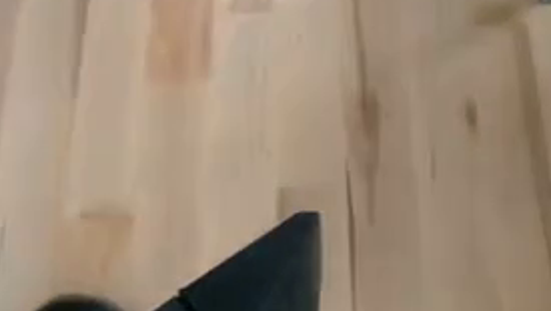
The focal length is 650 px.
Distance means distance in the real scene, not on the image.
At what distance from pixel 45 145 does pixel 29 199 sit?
36mm

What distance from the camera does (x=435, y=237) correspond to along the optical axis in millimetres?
393

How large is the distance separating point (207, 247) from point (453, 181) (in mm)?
157

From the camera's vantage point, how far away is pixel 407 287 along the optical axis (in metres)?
0.385

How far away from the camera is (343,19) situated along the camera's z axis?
1.484 feet

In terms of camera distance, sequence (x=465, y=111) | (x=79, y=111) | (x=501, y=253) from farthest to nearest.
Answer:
(x=79, y=111)
(x=465, y=111)
(x=501, y=253)

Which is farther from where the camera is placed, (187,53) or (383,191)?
(187,53)

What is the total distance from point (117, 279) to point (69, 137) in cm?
10.0

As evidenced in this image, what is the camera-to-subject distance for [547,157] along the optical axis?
15.72 inches

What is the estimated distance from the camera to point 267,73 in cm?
44.6

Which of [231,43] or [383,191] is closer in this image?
[383,191]

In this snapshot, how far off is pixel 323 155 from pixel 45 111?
18.4cm

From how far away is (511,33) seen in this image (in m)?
0.432

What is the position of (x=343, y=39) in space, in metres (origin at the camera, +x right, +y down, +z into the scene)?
(0.048, -0.080, 0.447)

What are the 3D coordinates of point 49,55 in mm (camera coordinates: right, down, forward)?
(-149, -68, 471)

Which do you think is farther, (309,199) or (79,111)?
(79,111)

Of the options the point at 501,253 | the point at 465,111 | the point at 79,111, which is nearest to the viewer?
the point at 501,253

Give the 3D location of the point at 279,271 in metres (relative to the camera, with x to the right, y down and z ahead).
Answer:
(0.001, 0.014, 0.082)

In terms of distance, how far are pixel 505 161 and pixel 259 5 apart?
0.660ft

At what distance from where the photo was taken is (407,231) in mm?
396

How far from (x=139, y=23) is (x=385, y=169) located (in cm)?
19.9

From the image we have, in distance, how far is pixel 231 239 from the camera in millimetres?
410

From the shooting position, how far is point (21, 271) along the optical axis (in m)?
0.421
